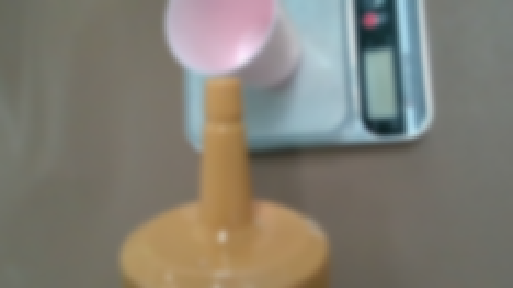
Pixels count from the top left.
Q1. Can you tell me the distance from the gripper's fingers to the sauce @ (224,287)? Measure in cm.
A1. Estimated at 9.1 cm.

